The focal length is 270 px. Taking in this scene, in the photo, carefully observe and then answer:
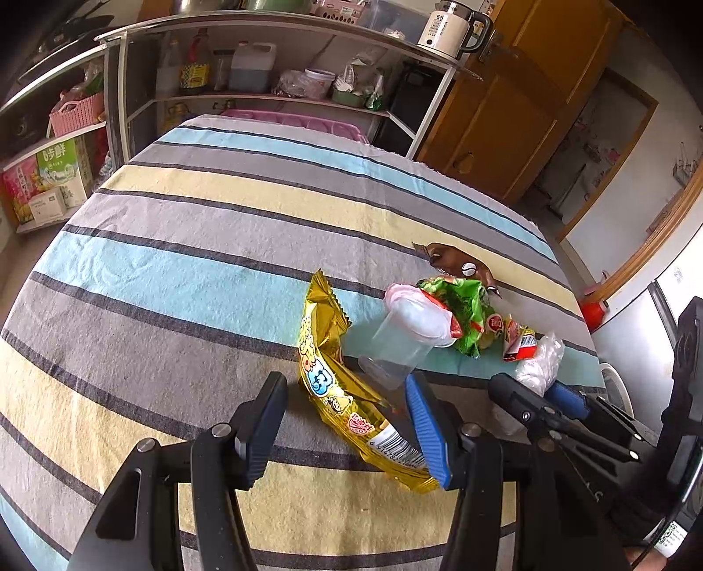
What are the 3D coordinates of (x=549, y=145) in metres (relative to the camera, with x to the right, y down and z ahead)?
(1.092, -0.878, 0.958)

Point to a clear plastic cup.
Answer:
(404,338)

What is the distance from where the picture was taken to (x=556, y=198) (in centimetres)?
247.9

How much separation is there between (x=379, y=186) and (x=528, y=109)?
48.84 inches

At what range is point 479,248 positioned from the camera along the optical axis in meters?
0.253

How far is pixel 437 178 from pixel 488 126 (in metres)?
0.966

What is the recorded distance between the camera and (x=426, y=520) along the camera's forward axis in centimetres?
10.1

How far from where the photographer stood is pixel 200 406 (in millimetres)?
105

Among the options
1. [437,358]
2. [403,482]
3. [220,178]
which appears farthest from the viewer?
[220,178]

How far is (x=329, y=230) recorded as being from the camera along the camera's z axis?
195mm

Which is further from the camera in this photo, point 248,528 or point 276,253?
point 276,253

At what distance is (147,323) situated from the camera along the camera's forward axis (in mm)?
115

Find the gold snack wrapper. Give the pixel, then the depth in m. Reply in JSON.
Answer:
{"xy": [325, 374], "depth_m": 0.109}

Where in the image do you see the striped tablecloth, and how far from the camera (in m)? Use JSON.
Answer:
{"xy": [185, 264], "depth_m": 0.143}

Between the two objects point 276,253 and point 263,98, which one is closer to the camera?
point 276,253

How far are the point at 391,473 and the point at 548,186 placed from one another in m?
3.646

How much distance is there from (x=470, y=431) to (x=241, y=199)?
0.689 ft

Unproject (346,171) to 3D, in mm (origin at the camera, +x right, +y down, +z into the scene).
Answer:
(-3, -141, 258)

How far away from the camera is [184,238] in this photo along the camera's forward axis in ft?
0.502

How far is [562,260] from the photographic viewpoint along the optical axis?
1.739 meters
